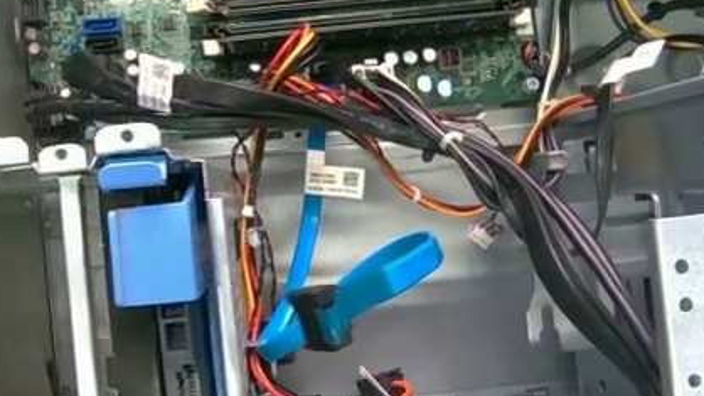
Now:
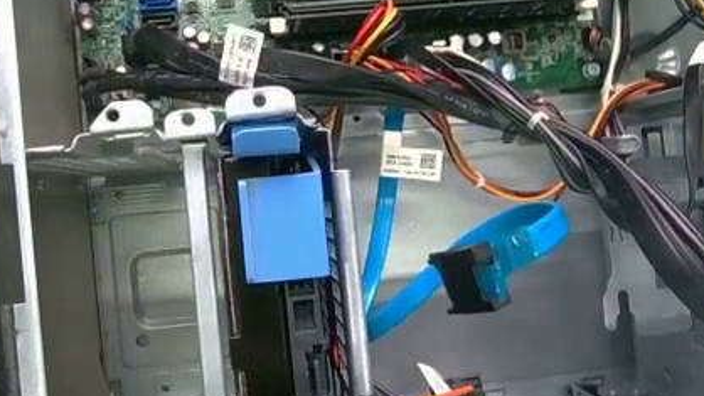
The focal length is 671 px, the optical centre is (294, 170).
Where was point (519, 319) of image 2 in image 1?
[462, 331]
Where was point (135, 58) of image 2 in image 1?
[73, 81]
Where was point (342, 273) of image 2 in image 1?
[216, 297]
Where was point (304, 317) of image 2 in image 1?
[175, 338]
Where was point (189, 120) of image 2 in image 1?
[62, 155]
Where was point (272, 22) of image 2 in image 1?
[205, 45]
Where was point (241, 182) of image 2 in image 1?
[111, 213]
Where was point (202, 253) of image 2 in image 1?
[77, 277]
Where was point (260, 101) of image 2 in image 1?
[127, 137]
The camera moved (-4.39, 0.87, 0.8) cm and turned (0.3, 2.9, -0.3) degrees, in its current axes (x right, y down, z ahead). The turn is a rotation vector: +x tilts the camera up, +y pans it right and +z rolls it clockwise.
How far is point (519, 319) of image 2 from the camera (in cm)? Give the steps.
Match in image 1: (462, 331)
Lens distortion: small
Without the rotation = (462, 331) rotated by (-0.3, -2.9, 0.3) degrees = (426, 334)
Shift in x = 426 - 519 = -93 px
Pixels from centre = 426 - 294 = 132 px
Depth = (focal length × move right - pixels from centre × move ahead) / shift = (671 × (-4.39) - 132 × 0.8) / (-93) = (-2945.69 - 105.6) / (-93) = -3051.29 / (-93) = 32.8 cm
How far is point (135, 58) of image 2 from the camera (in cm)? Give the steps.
Match in image 1: (73, 81)
Lens distortion: small
Without the rotation = (73, 81) rotated by (-0.3, -2.9, 0.3) degrees = (35, 82)
Shift in x = 35 - 135 = -100 px
Pixels from centre = 35 - 294 = -259 px
Depth = (focal length × move right - pixels from centre × move ahead) / shift = (671 × (-4.39) - (-259) × 0.8) / (-100) = (-2945.69 - (-207.2)) / (-100) = -2738.49 / (-100) = 27.4 cm
